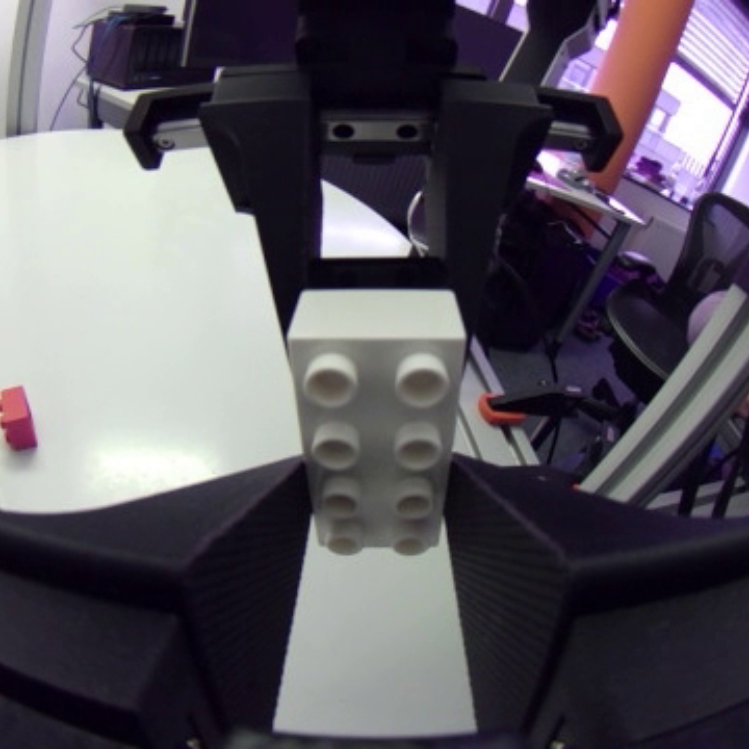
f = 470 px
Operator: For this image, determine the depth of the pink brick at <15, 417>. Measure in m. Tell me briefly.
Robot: 0.245 m.
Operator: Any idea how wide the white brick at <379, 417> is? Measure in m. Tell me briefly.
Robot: About 0.030 m across.
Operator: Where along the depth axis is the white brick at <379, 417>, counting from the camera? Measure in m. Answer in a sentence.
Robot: The depth is 0.088 m.
